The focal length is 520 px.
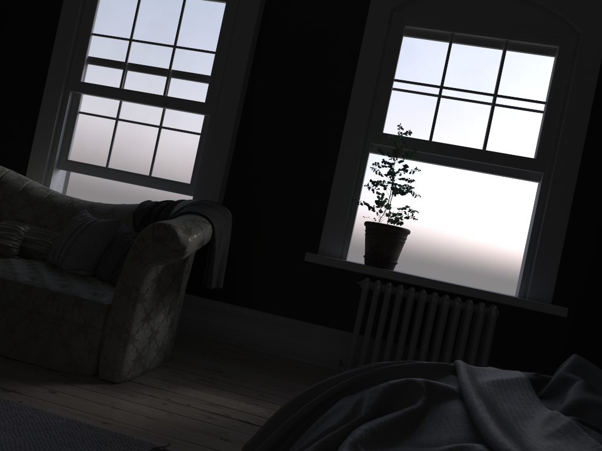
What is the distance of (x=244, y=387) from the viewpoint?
3.35 meters

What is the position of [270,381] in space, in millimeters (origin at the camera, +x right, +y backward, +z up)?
(-209, -3602, -1007)

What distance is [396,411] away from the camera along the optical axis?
1.19 metres

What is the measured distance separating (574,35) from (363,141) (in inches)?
71.5

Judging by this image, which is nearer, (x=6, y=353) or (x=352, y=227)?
(x=6, y=353)

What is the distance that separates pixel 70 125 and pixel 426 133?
3.20 metres

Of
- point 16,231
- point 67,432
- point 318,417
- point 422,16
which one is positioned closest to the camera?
point 318,417

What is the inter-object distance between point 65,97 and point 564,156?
4.29 m

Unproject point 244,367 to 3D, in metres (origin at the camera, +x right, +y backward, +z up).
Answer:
(-0.42, -3.82, -0.96)

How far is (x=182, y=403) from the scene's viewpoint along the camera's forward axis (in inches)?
111

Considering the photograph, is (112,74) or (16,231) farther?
(112,74)

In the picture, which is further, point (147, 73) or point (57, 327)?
point (147, 73)

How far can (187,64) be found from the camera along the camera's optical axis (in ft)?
15.1

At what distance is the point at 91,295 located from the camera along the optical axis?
3.07 metres

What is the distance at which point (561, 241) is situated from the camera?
399cm

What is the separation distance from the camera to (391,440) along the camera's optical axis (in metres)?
1.11

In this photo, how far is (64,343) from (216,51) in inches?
110

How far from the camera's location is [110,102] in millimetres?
4769

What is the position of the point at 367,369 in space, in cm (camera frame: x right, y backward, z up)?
(23, -178, -46)

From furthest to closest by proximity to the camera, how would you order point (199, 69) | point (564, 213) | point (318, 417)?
point (199, 69) → point (564, 213) → point (318, 417)

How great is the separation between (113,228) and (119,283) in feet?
2.77

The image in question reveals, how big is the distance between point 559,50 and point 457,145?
3.51 ft

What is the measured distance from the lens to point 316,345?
438 cm
